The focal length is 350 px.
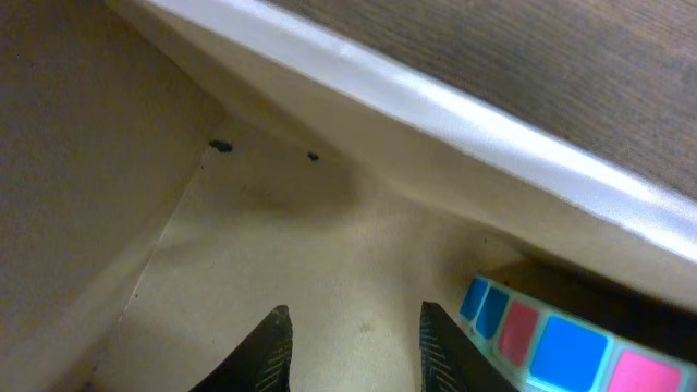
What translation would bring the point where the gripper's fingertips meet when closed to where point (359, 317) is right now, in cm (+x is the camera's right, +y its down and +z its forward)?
(0.6, 1.5, 4.7)

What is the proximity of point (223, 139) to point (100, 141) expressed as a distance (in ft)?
0.185

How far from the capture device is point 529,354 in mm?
87

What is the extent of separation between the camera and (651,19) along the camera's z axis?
15.1cm

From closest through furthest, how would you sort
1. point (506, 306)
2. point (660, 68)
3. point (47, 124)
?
point (47, 124) < point (506, 306) < point (660, 68)

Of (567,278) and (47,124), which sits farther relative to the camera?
(567,278)

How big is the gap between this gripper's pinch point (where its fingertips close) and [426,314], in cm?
2.3

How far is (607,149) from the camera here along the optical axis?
0.148 m

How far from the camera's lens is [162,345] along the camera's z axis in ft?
0.466

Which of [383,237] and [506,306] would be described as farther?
[383,237]

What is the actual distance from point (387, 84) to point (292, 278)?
106 mm

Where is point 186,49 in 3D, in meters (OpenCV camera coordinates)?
(-0.036, -0.033, 0.079)

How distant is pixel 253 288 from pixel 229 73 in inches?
3.57

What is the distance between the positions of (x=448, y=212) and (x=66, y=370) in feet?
0.497

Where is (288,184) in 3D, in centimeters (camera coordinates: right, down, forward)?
(-2.4, -0.4, 14.6)

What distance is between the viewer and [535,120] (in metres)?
0.149

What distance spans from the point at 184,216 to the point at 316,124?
84 mm

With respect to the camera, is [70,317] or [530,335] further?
[70,317]

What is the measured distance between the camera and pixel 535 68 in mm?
151

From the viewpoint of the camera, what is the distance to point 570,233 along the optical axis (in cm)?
7.4

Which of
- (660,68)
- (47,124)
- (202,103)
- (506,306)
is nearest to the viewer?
(47,124)

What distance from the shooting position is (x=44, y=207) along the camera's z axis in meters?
0.086

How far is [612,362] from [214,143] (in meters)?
0.147

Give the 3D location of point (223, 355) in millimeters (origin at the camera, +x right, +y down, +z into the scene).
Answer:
(-49, 65, 141)

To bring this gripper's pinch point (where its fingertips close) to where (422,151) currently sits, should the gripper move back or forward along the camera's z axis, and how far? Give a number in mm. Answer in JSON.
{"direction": "back", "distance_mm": 26}

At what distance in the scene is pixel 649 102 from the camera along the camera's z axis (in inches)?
5.87

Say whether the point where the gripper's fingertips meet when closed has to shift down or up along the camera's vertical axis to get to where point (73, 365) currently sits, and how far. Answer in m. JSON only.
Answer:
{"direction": "down", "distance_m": 0.028}
